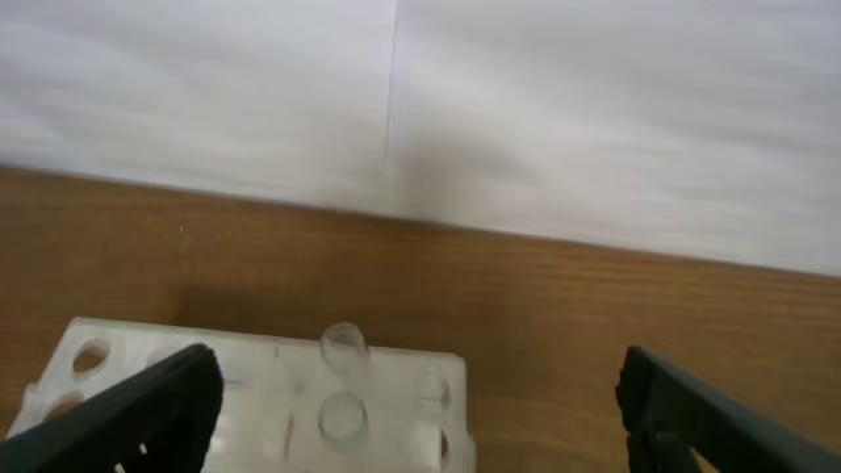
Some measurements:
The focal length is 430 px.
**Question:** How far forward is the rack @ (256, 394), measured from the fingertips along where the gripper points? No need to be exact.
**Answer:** About 57 millimeters

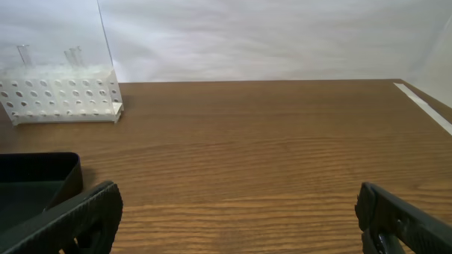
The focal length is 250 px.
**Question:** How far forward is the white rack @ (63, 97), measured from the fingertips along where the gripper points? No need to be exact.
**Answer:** About 313 millimeters

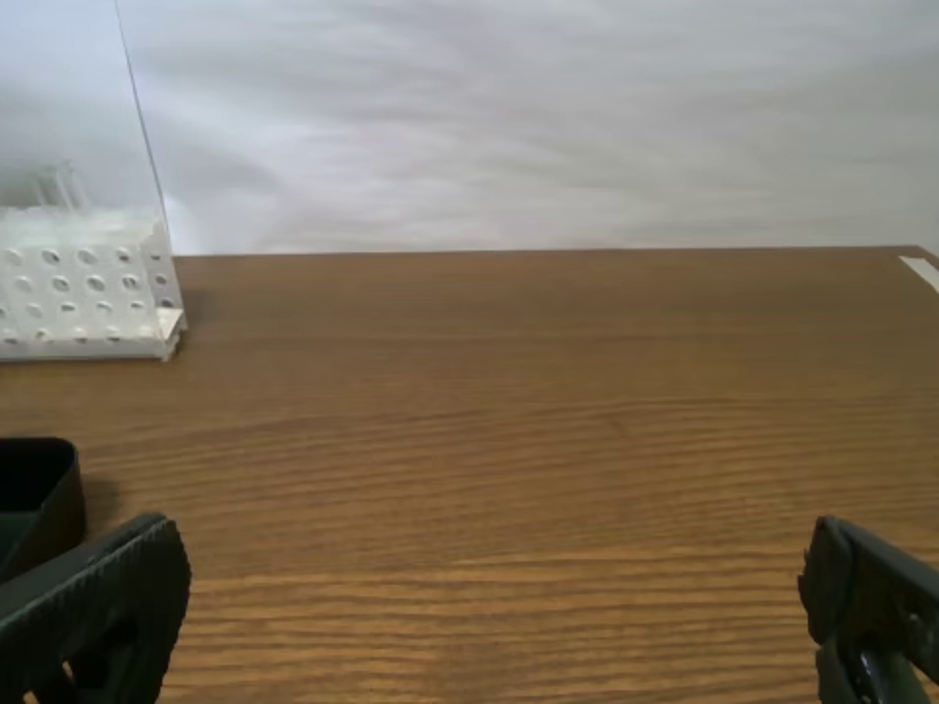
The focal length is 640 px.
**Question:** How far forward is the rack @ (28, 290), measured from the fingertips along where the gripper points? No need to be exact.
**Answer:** About 310 millimeters

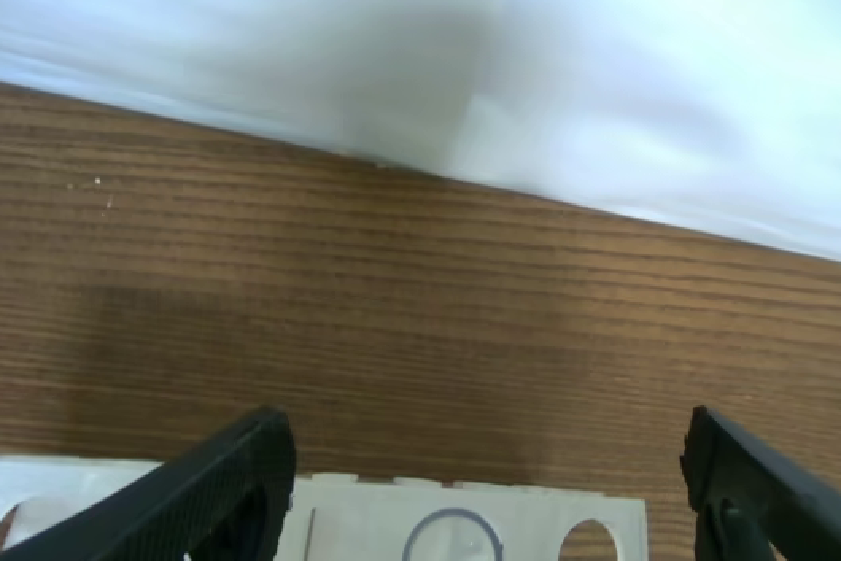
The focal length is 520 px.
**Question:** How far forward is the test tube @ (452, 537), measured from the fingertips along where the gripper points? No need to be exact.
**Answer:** About 5 millimeters

